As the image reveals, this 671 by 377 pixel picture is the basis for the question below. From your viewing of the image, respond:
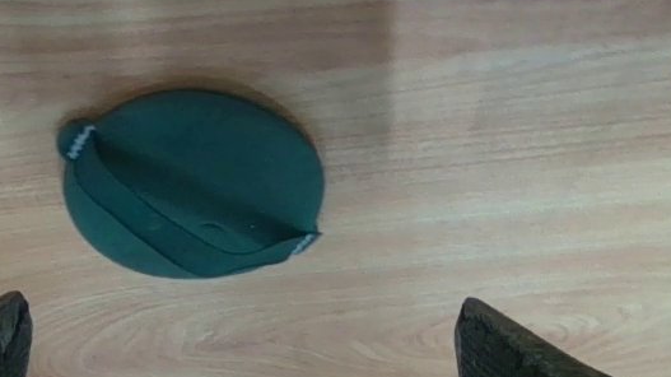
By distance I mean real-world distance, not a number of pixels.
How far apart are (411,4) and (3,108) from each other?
79 millimetres

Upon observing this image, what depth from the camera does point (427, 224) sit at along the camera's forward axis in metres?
0.189

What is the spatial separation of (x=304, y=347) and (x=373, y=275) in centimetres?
3.3

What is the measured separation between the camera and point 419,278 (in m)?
0.203

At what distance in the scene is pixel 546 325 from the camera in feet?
0.727

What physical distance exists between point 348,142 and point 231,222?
0.096ft

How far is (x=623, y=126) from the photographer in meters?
0.173

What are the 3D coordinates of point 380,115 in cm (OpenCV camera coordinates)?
(0.8, -1.4, 16.4)

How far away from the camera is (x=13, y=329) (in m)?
0.131

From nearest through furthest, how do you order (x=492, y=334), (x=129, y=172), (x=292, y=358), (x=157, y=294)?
1. (x=492, y=334)
2. (x=129, y=172)
3. (x=157, y=294)
4. (x=292, y=358)

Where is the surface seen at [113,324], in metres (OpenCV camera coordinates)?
(-0.057, 0.035, 0.205)

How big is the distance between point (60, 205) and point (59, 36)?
0.044 m

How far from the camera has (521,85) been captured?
0.163 meters

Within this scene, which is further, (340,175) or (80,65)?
(340,175)

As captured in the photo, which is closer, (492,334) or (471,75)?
(492,334)

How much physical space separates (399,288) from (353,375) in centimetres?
3.9

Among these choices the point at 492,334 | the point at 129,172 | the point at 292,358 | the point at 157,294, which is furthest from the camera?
the point at 292,358

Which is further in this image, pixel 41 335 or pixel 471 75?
pixel 41 335

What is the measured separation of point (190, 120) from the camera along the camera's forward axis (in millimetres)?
154

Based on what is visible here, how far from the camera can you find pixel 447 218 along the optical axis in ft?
0.617

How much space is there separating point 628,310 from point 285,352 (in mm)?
89

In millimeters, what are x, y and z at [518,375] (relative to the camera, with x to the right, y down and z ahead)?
(25, 26, 118)

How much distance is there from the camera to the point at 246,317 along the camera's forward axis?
0.207 m
